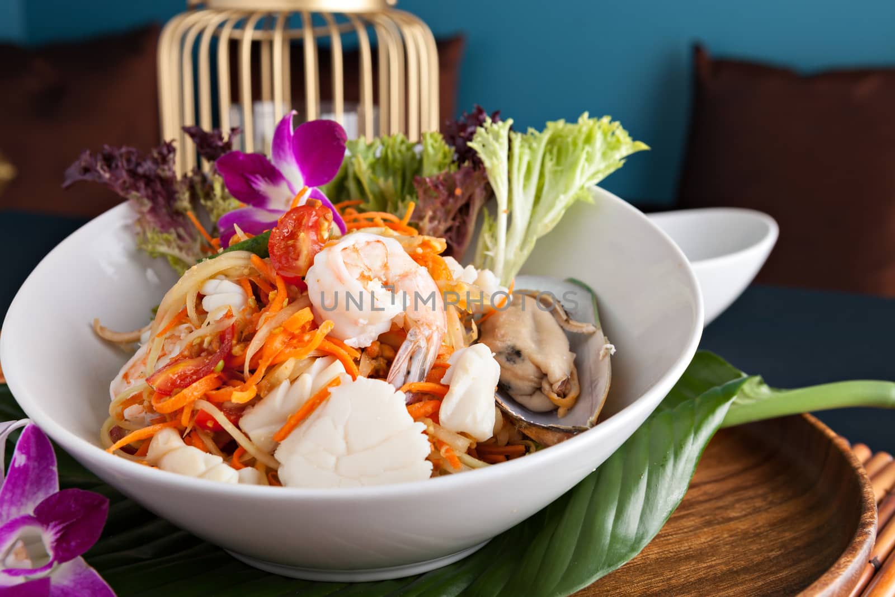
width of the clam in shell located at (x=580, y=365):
2 inches
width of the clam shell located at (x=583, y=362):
2 inches
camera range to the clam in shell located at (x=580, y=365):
21 inches
